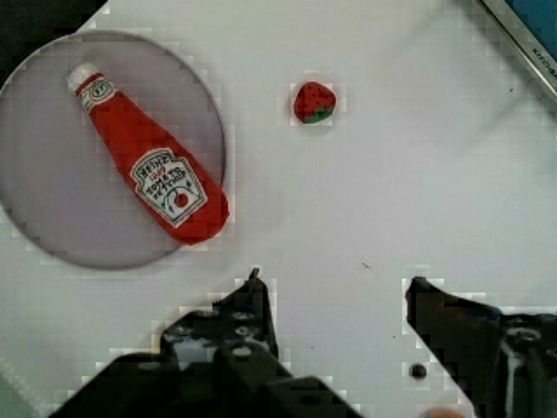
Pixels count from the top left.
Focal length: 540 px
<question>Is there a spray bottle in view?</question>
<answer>No.</answer>
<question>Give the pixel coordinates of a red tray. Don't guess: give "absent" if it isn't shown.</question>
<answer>absent</answer>
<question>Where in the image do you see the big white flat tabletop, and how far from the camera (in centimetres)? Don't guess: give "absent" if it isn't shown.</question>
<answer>[382, 201], 56.4 cm</answer>
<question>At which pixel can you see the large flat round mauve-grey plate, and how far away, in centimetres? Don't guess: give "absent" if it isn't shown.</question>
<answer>[42, 209], 53.3 cm</answer>
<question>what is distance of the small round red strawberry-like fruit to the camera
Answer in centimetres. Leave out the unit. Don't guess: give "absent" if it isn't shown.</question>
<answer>55.2</answer>
